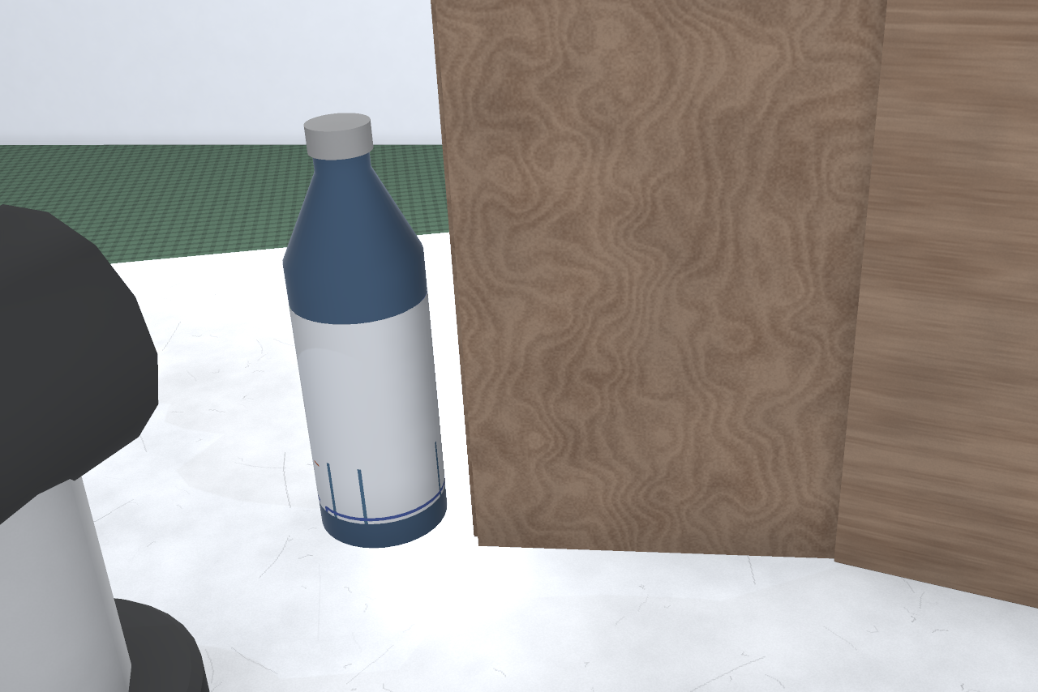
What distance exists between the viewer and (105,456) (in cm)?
41.6

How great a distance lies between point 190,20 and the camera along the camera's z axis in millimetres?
3487

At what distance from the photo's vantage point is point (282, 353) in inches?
30.86

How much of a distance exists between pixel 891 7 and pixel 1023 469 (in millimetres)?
204

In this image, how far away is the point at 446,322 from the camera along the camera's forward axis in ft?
2.674

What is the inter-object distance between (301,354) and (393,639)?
14.1cm

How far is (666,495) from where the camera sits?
55.2 cm

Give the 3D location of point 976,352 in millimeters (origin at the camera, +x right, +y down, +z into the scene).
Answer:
(190, 3, 475)

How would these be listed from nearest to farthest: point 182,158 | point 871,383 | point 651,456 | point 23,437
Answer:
point 23,437 < point 871,383 < point 651,456 < point 182,158

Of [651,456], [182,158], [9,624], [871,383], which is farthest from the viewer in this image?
[182,158]

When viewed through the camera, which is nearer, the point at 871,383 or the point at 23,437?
the point at 23,437

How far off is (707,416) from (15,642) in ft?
0.992

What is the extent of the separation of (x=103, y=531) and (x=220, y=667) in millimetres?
139

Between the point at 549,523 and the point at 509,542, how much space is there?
24mm

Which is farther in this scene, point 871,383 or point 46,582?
point 871,383

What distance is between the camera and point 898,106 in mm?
446

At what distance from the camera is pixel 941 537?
519 mm

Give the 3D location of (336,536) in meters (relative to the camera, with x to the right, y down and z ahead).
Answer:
(-0.094, 0.098, 0.589)

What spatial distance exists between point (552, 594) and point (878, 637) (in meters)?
0.148

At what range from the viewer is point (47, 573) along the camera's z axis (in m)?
0.395

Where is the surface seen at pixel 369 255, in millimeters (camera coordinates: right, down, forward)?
(-68, -41, 517)

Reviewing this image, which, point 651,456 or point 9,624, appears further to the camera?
point 651,456

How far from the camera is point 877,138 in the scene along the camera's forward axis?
455 millimetres
